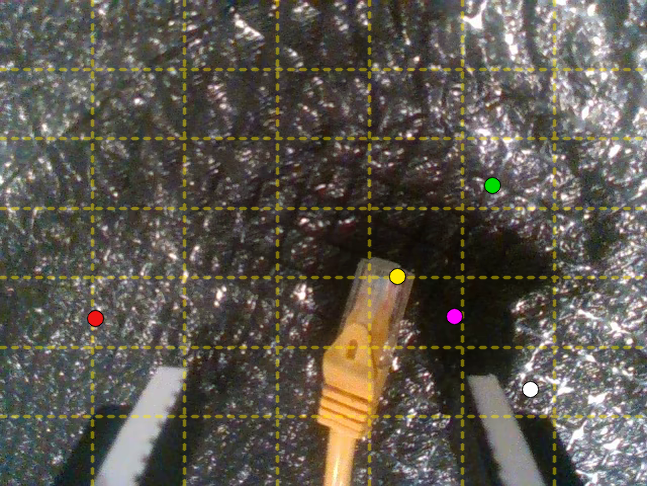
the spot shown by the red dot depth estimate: 14.7 cm
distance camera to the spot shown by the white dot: 14.0 cm
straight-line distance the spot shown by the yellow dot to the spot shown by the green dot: 2.7 cm
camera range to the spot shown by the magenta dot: 13.7 cm
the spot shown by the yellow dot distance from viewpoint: 12.9 cm
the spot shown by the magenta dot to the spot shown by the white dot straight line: 2.5 cm
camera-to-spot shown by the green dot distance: 12.7 cm
